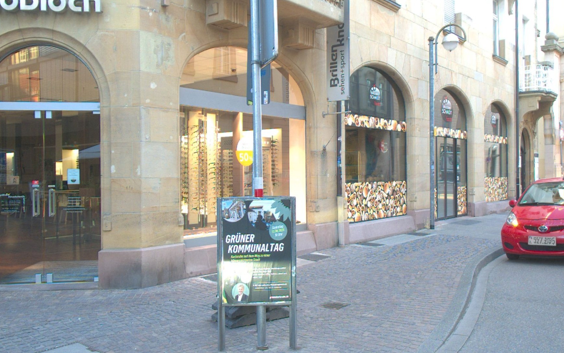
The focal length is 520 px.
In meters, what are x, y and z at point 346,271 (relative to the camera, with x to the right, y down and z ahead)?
(0.96, 1.34, 7.71)

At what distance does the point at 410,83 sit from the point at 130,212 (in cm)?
822

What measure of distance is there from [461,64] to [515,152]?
5694mm

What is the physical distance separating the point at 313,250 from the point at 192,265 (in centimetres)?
284

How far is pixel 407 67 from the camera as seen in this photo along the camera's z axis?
41.0 feet

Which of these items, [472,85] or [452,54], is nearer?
[452,54]

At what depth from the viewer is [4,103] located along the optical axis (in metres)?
6.80

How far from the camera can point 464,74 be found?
15.4 meters

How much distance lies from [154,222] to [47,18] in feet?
9.20

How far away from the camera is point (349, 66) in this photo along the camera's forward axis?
34.6 feet

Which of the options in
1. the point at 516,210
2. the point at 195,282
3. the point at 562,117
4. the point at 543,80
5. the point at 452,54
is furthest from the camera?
the point at 562,117

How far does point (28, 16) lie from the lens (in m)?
6.63

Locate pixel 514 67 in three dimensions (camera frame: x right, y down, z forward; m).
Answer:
(8.68, -3.86, 19.19)

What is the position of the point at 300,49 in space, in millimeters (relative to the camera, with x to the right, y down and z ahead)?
(330, -2163, 9268)

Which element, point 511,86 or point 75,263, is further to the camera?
point 511,86

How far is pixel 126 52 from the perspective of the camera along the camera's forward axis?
22.1 feet

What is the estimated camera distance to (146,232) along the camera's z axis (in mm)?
6825

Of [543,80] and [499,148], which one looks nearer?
[499,148]

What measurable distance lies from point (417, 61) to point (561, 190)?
14.5ft

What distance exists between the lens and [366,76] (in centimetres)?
1200

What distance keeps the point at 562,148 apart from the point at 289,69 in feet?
73.3

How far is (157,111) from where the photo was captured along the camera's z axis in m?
6.98

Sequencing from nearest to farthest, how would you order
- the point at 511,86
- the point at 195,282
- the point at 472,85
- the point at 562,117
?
the point at 195,282, the point at 472,85, the point at 511,86, the point at 562,117
